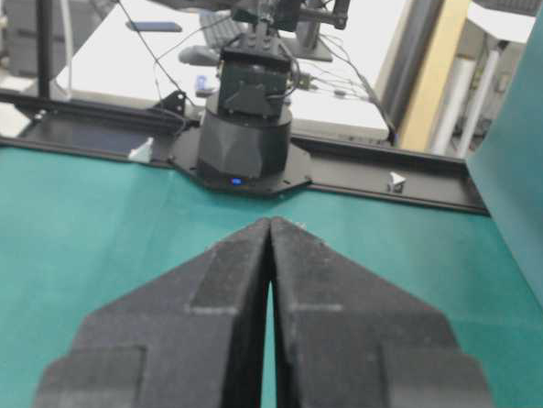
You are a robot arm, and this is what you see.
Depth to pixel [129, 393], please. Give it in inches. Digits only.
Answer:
3.1
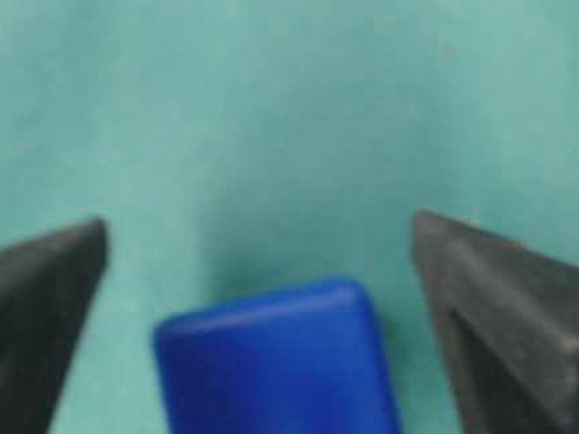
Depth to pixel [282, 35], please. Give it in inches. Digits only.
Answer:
7.9
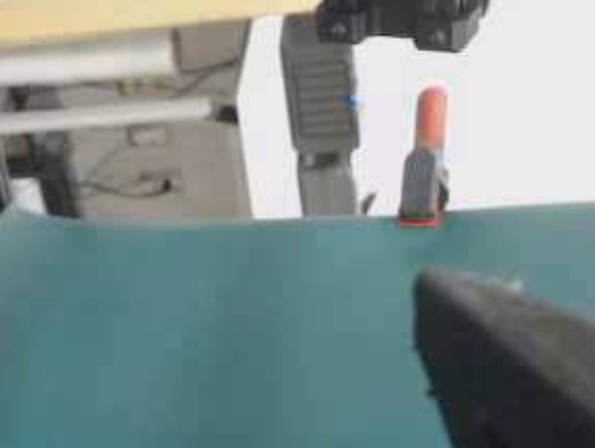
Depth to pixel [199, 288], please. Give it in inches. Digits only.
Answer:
33.5
